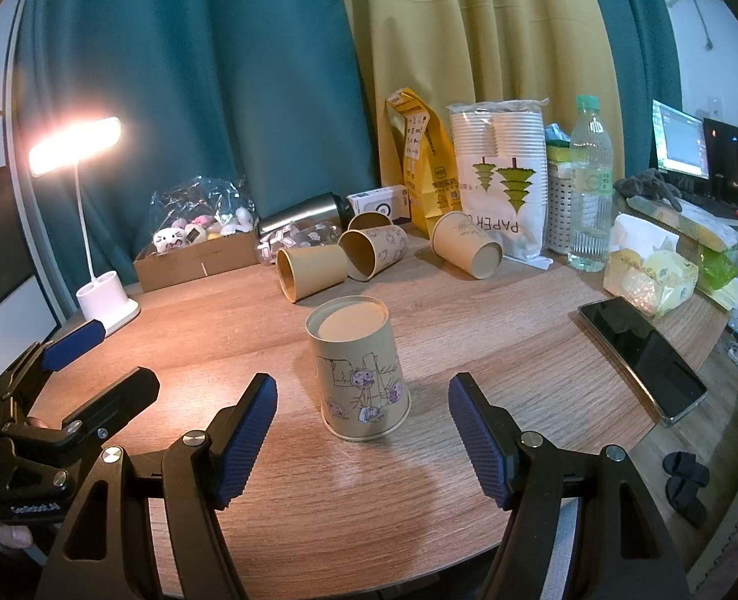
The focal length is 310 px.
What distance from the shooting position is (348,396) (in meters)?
0.190

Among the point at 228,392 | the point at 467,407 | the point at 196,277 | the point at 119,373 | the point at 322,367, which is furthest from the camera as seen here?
the point at 196,277

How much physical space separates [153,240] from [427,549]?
58.5cm

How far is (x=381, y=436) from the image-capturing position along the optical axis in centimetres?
20.7

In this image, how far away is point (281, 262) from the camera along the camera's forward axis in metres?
0.405

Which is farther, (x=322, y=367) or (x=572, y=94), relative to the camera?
(x=572, y=94)

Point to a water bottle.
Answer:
(589, 187)

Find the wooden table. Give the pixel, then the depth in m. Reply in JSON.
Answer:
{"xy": [493, 318], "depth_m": 0.309}

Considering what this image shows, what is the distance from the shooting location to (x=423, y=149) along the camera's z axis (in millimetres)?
461

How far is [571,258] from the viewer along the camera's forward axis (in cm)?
37.2

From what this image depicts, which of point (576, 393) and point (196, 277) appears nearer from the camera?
point (576, 393)

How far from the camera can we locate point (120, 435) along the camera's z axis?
0.206 meters

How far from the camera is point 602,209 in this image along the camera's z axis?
0.307 m

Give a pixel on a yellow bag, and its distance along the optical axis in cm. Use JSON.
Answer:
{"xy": [420, 167], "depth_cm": 47.6}

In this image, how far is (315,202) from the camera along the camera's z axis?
0.552 meters

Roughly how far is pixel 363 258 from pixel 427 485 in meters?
0.318

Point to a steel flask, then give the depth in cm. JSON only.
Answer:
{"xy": [302, 213], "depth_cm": 54.0}

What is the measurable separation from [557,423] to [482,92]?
25.95 inches

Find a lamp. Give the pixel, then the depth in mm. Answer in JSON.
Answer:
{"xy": [106, 308], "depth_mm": 381}

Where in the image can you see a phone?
(643, 353)

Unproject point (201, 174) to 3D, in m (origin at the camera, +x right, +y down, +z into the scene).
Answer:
(-0.335, -0.252, 0.518)

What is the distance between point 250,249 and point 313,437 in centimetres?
40.4

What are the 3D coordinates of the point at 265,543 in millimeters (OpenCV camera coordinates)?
(-62, 149, 137)
